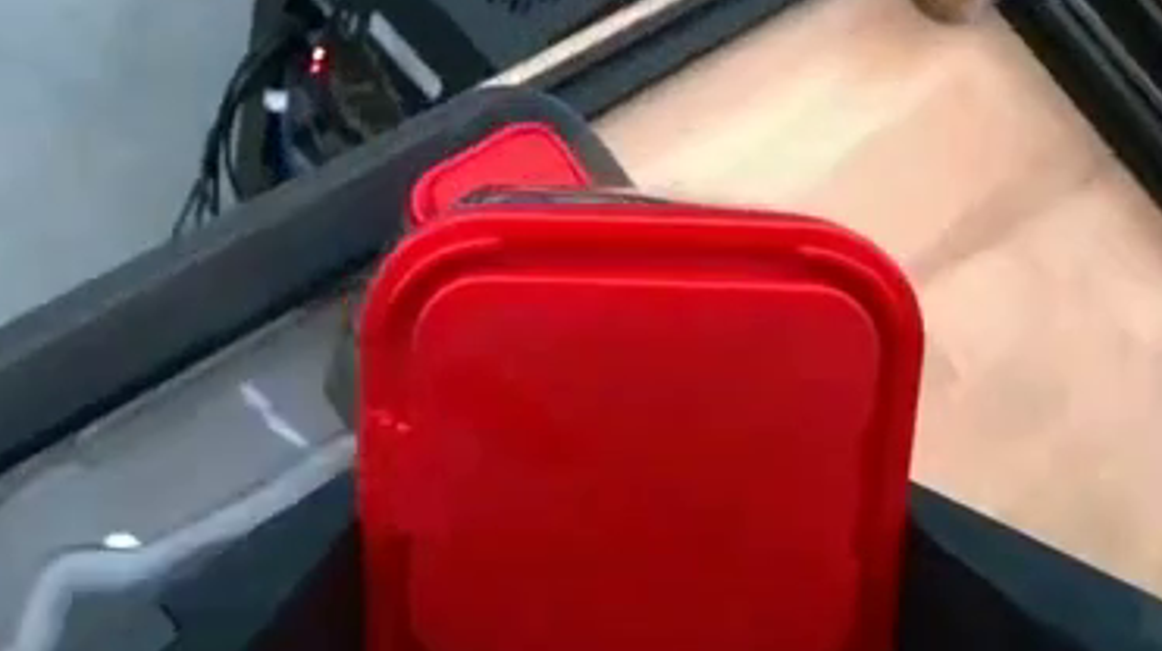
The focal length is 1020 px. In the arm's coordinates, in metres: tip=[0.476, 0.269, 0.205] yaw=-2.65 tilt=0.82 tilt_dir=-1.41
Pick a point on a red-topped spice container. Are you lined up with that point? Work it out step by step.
Red-topped spice container: at (631, 558)
Spot straight below the gripper: (600, 527)
Offset right in the picture ≈ -0.007 m (as if seen from straight overhead; perspective puts the point's pixel right of the landing spot)
Offset up in the picture ≈ -0.010 m
Picture right, in the arm's axes = (cos(yaw), sin(yaw)) = (cos(-2.65), sin(-2.65)) = (-0.882, -0.472)
Picture up, in the arm's axes = (-sin(yaw), cos(yaw)) = (0.472, -0.882)
Move = offset right * picture right + offset up * picture up = -0.007 * (-0.882, -0.472) + (-0.010) * (0.472, -0.882) = (0.001, 0.012) m
Goal = tip + move = (0.476, 0.269) + (0.001, 0.012) = (0.477, 0.281) m
Distance to move = sqrt(0.001^2 + 0.012^2) = 0.012 m
Lined up (within 0.02 m)? 0.012 < 0.02, so yes
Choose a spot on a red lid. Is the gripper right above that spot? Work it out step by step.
Red lid: at (631, 405)
Spot straight below the gripper: (600, 527)
Offset right in the picture ≈ -0.011 m (as if seen from straight overhead; perspective puts the point's pixel right of the landing spot)
Offset up in the picture ≈ 0.001 m
Picture right, in the arm's axes = (cos(yaw), sin(yaw)) = (cos(-2.65), sin(-2.65)) = (-0.882, -0.472)
Picture up, in the arm's axes = (-sin(yaw), cos(yaw)) = (0.472, -0.882)
Move = offset right * picture right + offset up * picture up = -0.011 * (-0.882, -0.472) + 0.001 * (0.472, -0.882) = (0.010, 0.004) m
Goal = tip + move = (0.476, 0.269) + (0.010, 0.004) = (0.486, 0.273) m
Distance to move = sqrt(0.010^2 + 0.004^2) = 0.011 m
Lined up (within 0.02 m)? 0.011 < 0.02, so yes
